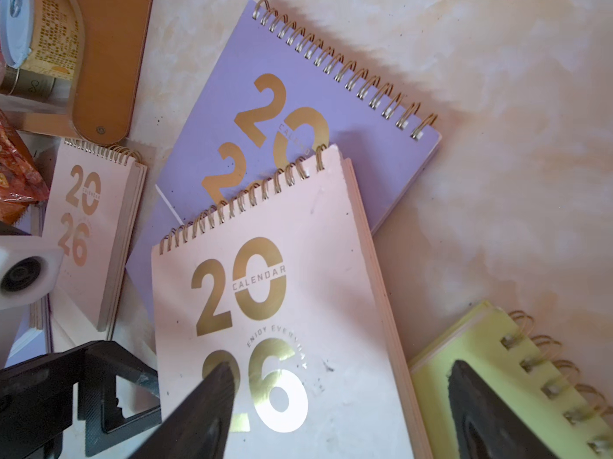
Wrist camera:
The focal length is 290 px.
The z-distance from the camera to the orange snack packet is 12.6 inches.
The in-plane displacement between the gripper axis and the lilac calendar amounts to 1.2 inches to the left and 2.7 inches up.
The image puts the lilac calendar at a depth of 6.6 inches.
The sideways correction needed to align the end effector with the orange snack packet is 14.4 inches to the left.
